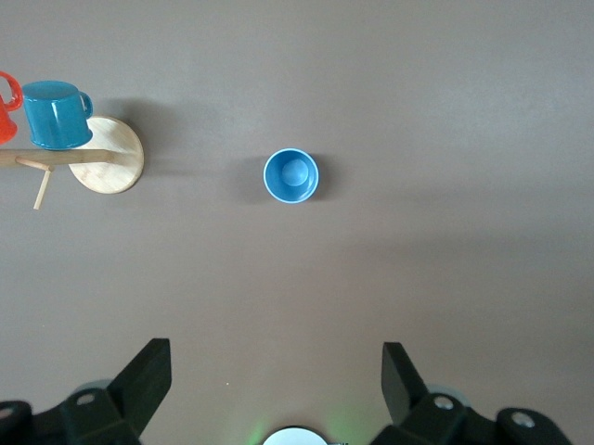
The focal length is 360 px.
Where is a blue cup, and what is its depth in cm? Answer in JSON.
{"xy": [58, 110], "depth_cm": 45.7}
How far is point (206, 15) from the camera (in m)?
0.57
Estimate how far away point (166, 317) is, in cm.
67.7
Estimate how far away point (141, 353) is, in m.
0.13
